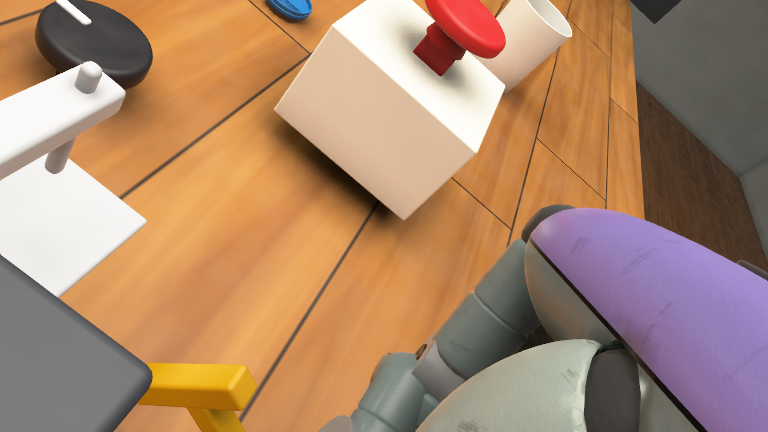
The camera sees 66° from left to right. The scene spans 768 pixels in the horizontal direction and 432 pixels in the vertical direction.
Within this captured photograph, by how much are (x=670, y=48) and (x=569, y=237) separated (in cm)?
500.4

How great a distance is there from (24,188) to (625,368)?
0.641 feet

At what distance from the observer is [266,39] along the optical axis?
19.18 inches

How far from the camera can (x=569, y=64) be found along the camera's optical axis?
96.5cm

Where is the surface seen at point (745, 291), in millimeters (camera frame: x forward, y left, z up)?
(76, -47, -10)

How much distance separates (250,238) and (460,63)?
204 millimetres

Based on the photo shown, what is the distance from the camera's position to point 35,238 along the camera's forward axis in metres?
0.19

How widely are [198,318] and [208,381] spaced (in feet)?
0.36

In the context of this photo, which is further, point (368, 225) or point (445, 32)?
point (368, 225)

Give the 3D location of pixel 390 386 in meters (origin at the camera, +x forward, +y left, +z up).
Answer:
(0.134, -0.001, -0.039)

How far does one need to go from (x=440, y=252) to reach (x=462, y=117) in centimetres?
11.9

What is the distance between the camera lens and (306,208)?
0.40m

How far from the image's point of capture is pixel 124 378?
6.6 cm

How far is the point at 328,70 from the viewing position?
37.4 cm

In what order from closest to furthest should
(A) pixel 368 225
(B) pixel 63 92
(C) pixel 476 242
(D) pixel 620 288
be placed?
1. (D) pixel 620 288
2. (B) pixel 63 92
3. (A) pixel 368 225
4. (C) pixel 476 242

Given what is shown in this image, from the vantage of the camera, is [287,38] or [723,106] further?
[723,106]

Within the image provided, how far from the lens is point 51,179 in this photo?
0.671 feet

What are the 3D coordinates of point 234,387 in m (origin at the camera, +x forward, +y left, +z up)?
(0.197, 0.050, -0.057)

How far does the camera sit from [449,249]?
46.9cm

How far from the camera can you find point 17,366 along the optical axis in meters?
0.06

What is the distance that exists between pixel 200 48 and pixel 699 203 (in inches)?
154.83

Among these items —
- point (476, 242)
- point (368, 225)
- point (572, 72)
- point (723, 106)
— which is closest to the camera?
point (368, 225)
